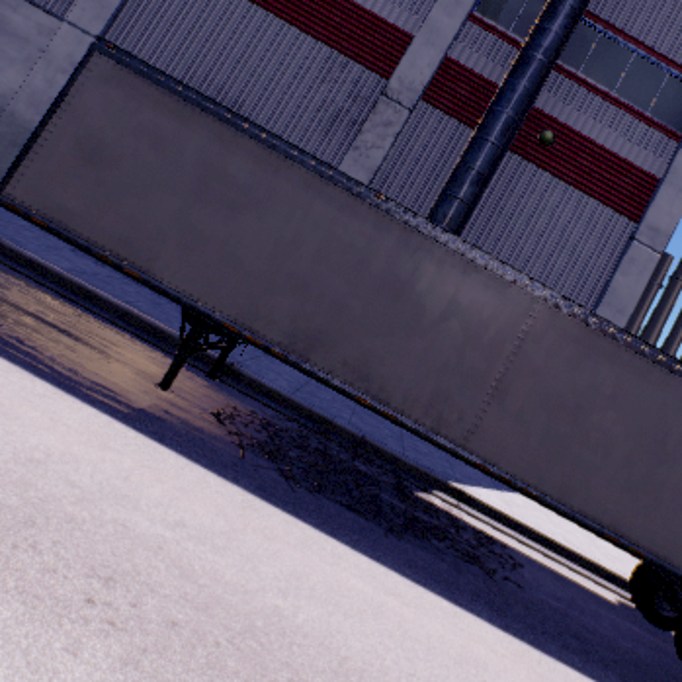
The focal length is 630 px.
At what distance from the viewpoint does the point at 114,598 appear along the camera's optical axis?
184 inches

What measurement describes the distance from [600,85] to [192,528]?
16.0 m

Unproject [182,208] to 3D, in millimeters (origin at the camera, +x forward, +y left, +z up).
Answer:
(9553, 2234, 1997)

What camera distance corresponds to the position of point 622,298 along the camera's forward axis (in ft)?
52.8

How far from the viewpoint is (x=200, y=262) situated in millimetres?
9539

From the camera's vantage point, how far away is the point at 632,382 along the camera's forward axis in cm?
885

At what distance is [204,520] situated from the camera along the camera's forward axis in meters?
6.39

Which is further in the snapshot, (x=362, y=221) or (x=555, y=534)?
(x=555, y=534)

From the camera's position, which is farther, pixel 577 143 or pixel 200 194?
pixel 577 143

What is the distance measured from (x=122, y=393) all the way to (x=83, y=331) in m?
2.47

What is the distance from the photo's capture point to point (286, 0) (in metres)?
16.8

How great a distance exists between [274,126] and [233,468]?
1146cm

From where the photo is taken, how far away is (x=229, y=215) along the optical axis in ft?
31.1

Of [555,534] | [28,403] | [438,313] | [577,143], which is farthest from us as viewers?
[577,143]

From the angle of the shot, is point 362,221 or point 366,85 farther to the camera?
point 366,85

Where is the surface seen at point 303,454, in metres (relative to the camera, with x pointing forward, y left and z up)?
(10.24, 0.48, -1.70)

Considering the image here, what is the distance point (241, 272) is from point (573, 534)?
31.2ft

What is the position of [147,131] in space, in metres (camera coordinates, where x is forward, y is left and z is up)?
(9.59, 2.77, 3.13)

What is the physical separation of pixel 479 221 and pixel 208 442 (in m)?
10.7

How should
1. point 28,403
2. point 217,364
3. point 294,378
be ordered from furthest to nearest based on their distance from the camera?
point 294,378 > point 217,364 > point 28,403

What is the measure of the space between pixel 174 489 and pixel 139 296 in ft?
29.0

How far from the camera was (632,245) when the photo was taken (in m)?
16.0

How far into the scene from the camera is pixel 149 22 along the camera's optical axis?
17091 mm
